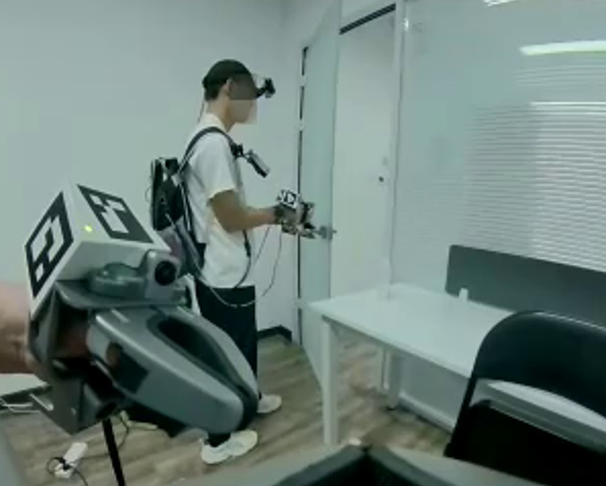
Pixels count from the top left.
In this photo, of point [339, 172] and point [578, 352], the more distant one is point [339, 172].
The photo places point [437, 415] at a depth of 1.4 meters.
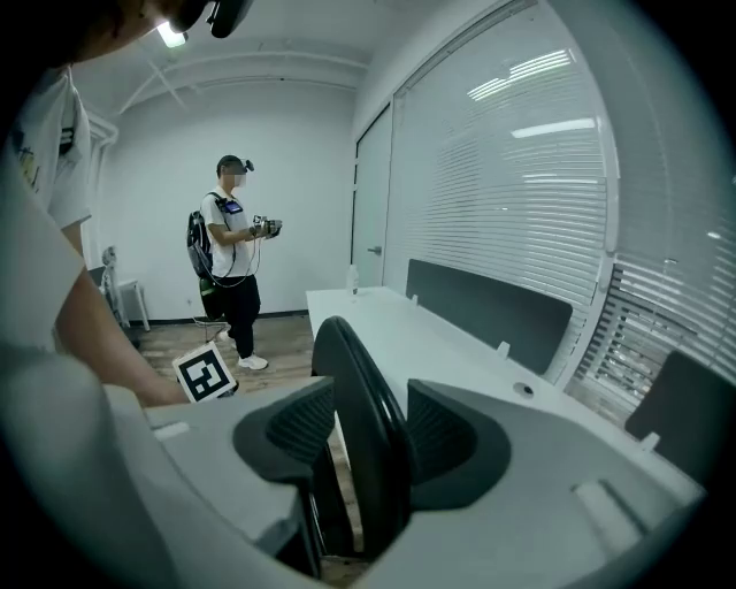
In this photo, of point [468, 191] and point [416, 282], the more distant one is point [416, 282].
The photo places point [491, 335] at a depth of 0.5 meters.
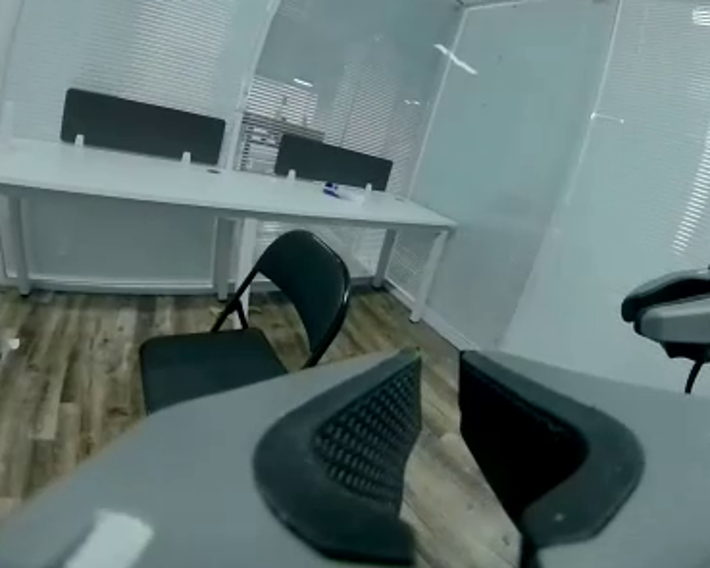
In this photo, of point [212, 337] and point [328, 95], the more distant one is point [328, 95].
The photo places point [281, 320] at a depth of 1.8 meters.
